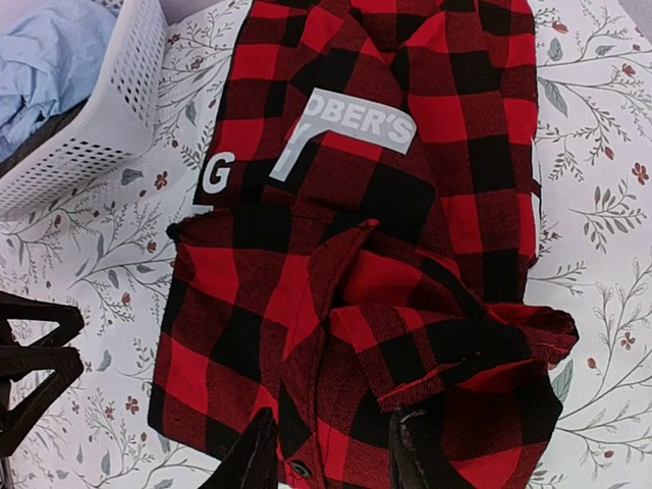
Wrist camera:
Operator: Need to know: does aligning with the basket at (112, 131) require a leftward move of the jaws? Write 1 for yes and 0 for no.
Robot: 1
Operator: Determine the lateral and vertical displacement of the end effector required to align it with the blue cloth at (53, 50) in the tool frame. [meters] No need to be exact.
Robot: left 0.28 m / up 0.16 m
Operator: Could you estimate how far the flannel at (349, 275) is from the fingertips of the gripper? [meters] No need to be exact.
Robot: roughly 0.08 m
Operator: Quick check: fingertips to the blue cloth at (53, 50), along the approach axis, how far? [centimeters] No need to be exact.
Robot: roughly 24 cm
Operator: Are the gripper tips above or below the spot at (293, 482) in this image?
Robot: above
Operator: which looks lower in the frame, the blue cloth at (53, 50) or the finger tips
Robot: the finger tips
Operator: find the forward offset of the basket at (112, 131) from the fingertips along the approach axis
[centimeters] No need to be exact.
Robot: roughly 19 cm
